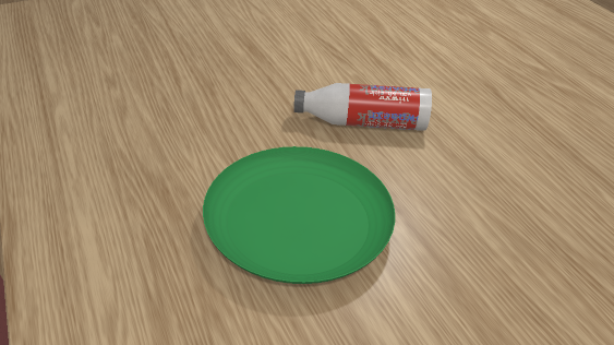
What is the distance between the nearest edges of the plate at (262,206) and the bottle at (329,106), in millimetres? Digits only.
68
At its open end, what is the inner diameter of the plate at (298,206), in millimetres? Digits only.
209
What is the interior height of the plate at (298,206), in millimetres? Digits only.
21
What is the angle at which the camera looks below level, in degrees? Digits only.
41
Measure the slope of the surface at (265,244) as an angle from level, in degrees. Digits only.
0
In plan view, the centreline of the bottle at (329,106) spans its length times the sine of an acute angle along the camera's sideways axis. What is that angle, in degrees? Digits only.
89
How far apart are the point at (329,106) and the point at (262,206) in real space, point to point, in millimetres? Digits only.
178
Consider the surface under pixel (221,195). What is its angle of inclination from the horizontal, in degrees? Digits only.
33
